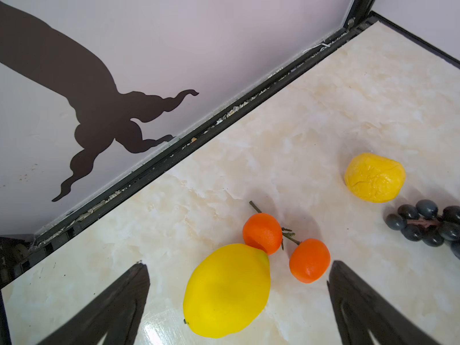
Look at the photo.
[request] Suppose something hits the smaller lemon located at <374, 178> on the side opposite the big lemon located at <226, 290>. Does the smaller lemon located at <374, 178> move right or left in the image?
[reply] left
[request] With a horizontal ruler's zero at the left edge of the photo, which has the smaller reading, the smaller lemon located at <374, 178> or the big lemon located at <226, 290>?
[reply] the big lemon
